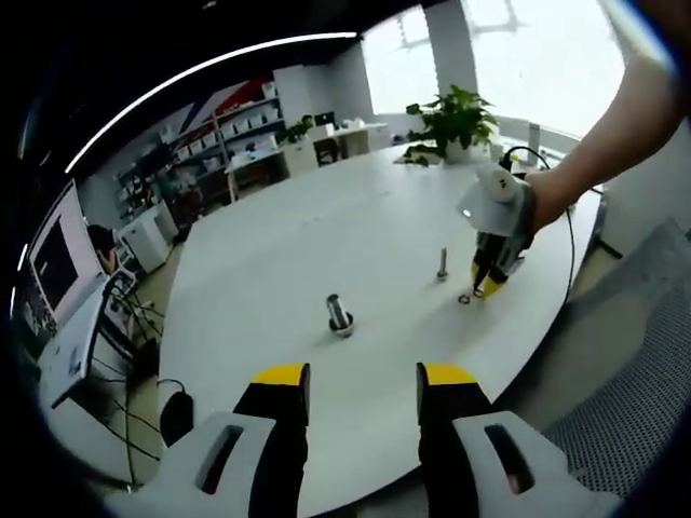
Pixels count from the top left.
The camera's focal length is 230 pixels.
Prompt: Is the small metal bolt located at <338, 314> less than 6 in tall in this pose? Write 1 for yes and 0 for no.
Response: 1

